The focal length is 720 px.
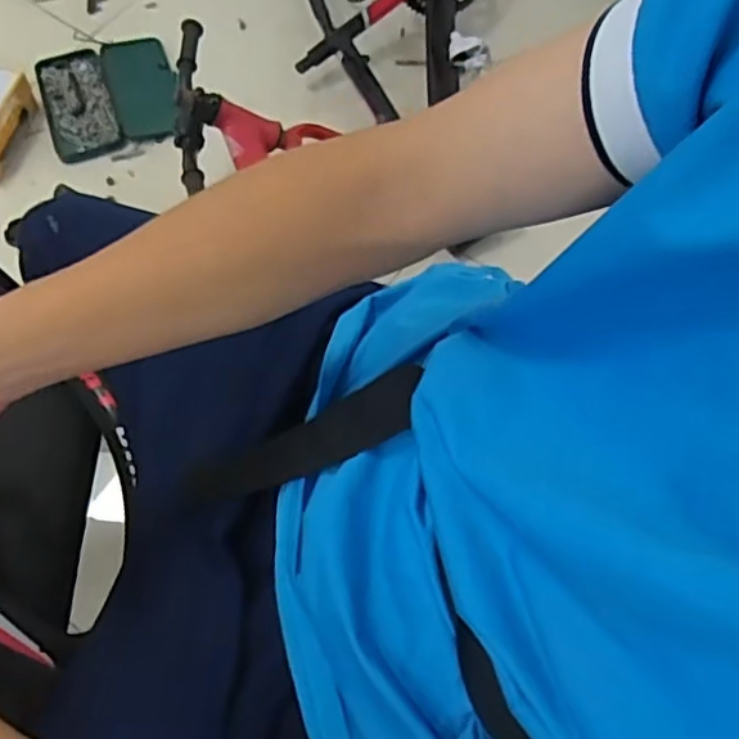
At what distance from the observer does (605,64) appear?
0.26 meters

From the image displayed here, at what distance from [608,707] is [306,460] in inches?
8.67

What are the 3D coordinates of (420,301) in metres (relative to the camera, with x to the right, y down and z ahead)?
(0.035, -0.047, 0.499)

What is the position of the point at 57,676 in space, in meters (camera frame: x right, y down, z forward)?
(-0.220, 0.216, 0.497)

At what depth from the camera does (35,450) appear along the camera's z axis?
22.14 inches

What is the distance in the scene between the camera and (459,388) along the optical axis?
1.140 feet

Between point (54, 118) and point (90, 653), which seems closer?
point (90, 653)

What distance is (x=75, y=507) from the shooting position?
56.0 centimetres

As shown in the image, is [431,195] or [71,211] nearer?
[431,195]

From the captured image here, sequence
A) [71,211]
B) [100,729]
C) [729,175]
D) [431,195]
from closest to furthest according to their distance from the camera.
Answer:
1. [729,175]
2. [431,195]
3. [100,729]
4. [71,211]

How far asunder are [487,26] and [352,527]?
1219 millimetres

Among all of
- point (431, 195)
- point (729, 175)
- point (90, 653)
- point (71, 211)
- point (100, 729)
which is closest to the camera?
point (729, 175)

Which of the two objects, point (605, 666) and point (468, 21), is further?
point (468, 21)

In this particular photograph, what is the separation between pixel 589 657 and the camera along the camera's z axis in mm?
277

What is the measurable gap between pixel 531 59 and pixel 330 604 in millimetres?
286

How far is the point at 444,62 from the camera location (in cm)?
136.3

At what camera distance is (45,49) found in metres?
1.41

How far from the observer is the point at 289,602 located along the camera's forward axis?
0.43 m

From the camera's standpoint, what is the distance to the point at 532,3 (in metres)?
1.47

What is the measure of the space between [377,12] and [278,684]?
3.981 feet

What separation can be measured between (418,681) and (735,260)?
0.27m

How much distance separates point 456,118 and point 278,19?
1.39 metres

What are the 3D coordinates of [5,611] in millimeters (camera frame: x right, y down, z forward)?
(-261, 174, 504)
